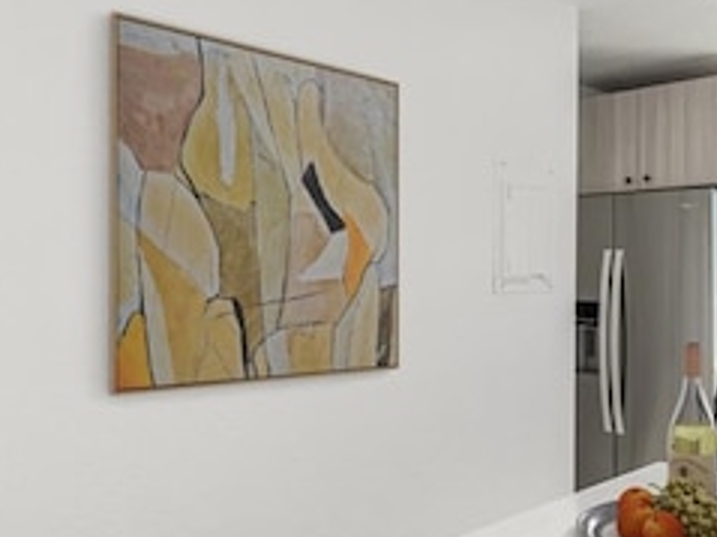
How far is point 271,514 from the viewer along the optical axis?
7.87ft

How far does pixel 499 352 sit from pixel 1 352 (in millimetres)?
1602

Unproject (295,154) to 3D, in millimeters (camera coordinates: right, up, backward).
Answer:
(-144, 303, -2401)

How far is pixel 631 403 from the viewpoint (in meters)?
3.86

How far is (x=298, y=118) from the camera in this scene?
2.41m

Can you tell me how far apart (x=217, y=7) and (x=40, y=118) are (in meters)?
0.54

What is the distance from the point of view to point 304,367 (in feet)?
8.01

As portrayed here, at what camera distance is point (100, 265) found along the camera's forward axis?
6.95ft

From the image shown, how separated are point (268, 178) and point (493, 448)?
1.28 m

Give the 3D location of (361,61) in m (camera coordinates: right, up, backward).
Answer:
(0.03, 0.61, -2.62)

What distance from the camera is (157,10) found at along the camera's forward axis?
221 cm

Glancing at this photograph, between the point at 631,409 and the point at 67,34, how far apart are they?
2.85m

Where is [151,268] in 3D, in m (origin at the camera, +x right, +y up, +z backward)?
(-0.45, 0.00, -2.15)

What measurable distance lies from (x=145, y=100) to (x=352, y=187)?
0.62 meters

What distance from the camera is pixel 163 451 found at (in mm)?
2212

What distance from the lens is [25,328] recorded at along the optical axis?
6.62 feet

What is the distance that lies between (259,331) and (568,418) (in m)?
1.48

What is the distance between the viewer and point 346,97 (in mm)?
2538
